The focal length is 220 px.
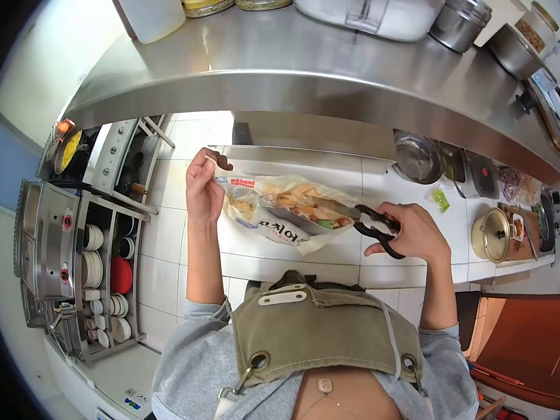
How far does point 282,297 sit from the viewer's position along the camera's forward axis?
0.877 feet

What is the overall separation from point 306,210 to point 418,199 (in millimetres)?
382

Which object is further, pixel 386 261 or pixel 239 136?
pixel 239 136

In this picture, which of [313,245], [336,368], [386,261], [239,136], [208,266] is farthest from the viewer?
[239,136]

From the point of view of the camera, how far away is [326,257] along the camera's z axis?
0.495m

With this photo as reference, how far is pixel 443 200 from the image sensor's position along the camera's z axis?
1.673 ft

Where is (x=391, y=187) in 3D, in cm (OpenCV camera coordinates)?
(30.3, -6.3, 53.0)

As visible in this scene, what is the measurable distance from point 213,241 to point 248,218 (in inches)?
3.61

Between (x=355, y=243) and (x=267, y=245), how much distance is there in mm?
215

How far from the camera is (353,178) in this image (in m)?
0.539

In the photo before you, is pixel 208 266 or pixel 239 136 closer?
pixel 208 266

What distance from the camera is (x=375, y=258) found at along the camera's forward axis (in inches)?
19.75

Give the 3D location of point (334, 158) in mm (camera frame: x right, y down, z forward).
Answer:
(153, -147, 580)

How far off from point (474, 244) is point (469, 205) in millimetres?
138

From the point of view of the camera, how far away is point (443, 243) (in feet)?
0.855

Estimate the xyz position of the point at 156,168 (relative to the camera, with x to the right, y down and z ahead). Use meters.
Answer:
(-1.064, -0.347, 1.587)

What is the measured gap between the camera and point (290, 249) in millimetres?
502

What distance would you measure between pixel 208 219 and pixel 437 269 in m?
0.376

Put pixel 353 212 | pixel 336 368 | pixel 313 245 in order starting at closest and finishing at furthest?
pixel 336 368, pixel 353 212, pixel 313 245

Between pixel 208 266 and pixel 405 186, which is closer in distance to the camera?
pixel 208 266

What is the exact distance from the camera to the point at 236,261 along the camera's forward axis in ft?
1.676

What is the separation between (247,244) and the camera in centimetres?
51.4

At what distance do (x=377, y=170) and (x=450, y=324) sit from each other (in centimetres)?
43.5
